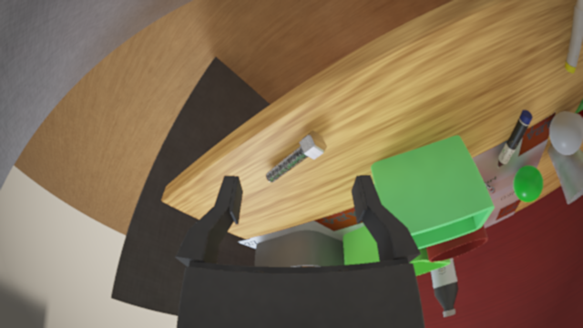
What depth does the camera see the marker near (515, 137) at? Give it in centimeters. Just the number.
15.5

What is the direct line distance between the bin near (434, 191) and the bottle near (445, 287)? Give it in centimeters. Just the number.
39.3

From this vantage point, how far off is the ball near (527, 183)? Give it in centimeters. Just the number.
18.6

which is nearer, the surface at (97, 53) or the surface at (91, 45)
surface at (91, 45)

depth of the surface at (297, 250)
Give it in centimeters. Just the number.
33.6

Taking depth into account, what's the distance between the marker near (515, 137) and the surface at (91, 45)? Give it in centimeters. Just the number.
56.3

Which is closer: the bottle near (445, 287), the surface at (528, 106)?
surface at (528, 106)

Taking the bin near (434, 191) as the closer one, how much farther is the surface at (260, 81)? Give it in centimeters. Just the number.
77.6

